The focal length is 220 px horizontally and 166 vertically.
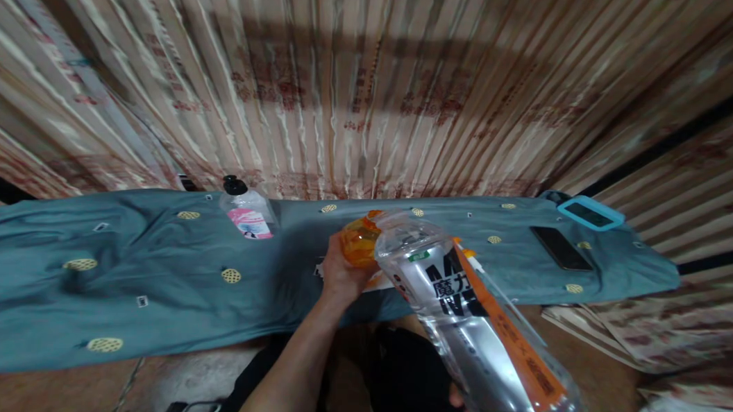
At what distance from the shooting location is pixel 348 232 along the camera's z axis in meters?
0.305

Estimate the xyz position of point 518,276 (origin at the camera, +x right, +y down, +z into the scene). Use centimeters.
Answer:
(33.7, 20.7, 50.1)

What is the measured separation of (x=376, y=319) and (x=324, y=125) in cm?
81.3

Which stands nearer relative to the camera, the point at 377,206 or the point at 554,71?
the point at 377,206

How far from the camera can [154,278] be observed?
1.269 ft

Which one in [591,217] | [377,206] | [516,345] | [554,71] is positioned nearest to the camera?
[516,345]

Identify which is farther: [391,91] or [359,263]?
[391,91]

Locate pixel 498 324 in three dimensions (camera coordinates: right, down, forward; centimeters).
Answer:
(10.3, 12.3, 17.6)

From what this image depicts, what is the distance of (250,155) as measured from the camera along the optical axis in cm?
93.6

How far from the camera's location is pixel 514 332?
0.175 m

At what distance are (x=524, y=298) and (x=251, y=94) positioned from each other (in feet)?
3.515

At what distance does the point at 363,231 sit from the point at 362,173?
2.281ft

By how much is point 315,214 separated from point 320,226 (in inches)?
1.82

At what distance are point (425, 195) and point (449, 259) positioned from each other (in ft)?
3.094

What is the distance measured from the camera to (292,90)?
731mm

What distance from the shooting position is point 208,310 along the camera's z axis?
35.8cm

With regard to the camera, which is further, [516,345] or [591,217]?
[591,217]

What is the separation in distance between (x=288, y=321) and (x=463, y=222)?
0.509 meters

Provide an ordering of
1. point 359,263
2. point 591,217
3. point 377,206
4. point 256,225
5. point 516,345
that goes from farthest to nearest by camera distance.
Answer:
point 591,217
point 377,206
point 256,225
point 359,263
point 516,345

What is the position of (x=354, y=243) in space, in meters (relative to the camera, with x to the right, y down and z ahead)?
(-0.018, 0.071, 0.314)

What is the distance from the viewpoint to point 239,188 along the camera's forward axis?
347 millimetres

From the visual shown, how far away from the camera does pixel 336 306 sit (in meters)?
0.274

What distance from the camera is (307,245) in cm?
48.3
